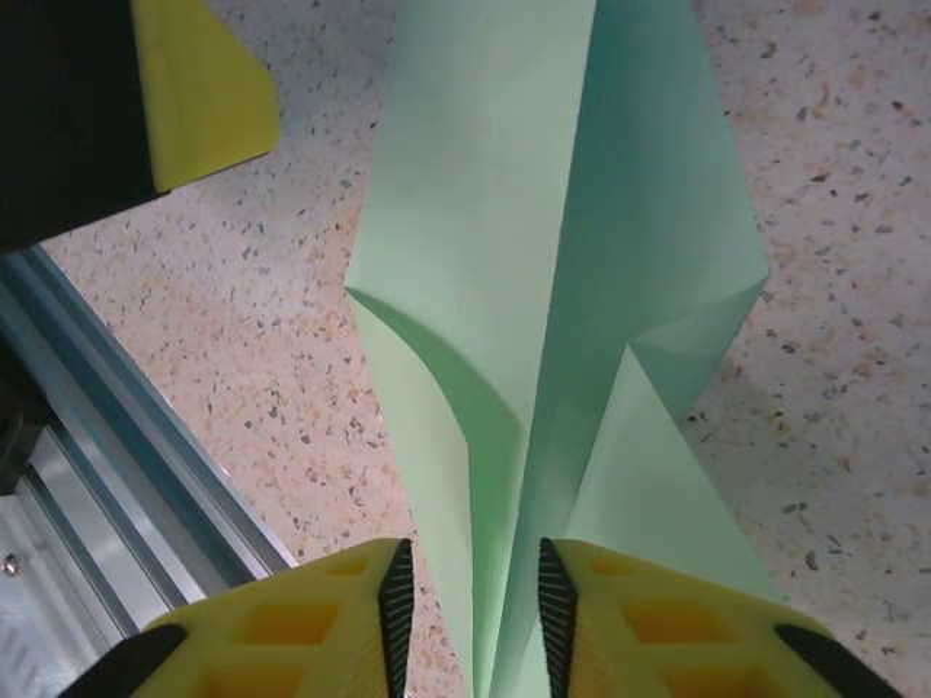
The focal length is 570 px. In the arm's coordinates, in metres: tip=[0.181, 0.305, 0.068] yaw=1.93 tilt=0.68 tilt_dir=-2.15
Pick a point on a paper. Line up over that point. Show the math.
Paper: pixel (554, 279)
Where the gripper would land: (572, 504)
Error right in the image ~ -0.003 m
Error up in the image ~ 0.057 m
Image right, in the arm's axes = (cos(yaw), sin(yaw)) = (cos(1.93), sin(1.93)) = (-0.352, 0.936)
Image up, in the arm's axes = (-sin(yaw), cos(yaw)) = (-0.936, -0.352)
Move = error right * image right + error up * image up = -0.003 * (-0.352, 0.936) + 0.057 * (-0.936, -0.352) = (-0.052, -0.023) m
New position = tip + move = (0.181, 0.305) + (-0.052, -0.023) = (0.129, 0.282) m
Distance to move = sqrt((-0.052)**2 + (-0.023)**2) = 0.057 m
Lined up before the move (within 0.02 m)? 0.057 >= 0.02, so no
